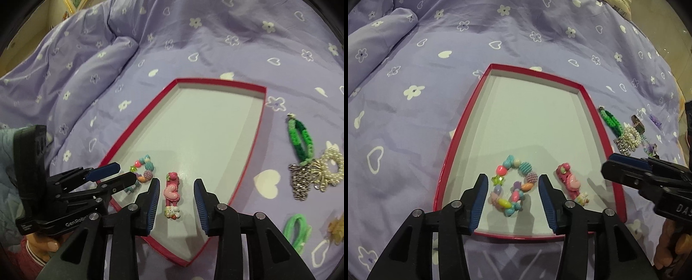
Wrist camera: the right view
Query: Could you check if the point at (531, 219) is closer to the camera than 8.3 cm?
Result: no
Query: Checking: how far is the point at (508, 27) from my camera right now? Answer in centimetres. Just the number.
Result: 32.8
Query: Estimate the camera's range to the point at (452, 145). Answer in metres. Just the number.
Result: 0.134
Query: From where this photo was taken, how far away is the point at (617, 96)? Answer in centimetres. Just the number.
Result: 34.4
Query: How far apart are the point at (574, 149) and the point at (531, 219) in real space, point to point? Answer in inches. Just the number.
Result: 4.7
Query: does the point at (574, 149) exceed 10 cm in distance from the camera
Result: yes
